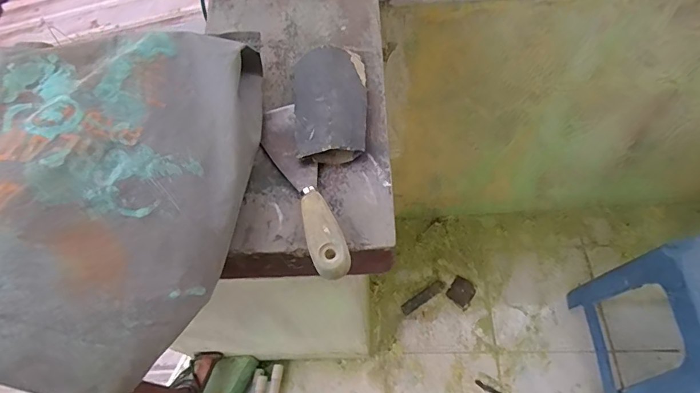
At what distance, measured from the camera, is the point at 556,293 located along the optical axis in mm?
1212

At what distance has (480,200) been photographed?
127.0 cm

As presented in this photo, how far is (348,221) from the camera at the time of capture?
395 mm

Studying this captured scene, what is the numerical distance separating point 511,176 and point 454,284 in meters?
0.349

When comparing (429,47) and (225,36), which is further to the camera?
(429,47)

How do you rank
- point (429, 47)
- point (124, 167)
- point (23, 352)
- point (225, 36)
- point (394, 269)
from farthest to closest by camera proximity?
1. point (394, 269)
2. point (429, 47)
3. point (225, 36)
4. point (124, 167)
5. point (23, 352)

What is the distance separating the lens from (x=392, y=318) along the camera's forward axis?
48.56 inches

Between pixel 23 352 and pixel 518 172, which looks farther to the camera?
pixel 518 172

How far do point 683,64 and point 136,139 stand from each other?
3.276 feet

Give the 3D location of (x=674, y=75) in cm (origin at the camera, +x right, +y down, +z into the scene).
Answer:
(66.1, -24.8, 88.7)

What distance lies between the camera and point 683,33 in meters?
0.799

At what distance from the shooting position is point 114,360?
0.947ft

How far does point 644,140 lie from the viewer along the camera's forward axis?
1.077 meters

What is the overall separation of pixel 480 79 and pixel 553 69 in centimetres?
13.8

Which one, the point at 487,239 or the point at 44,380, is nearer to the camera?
the point at 44,380

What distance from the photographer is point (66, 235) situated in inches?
11.89

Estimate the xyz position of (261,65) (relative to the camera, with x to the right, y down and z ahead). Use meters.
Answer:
(-0.098, -0.145, 0.483)

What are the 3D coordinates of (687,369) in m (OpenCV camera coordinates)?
(0.602, 0.310, 0.778)

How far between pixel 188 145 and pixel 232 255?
0.104m

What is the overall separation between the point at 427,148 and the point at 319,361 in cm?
64.5

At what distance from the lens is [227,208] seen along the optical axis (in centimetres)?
36.4

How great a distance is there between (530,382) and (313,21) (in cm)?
104.6

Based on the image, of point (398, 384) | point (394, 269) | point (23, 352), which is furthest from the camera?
point (394, 269)
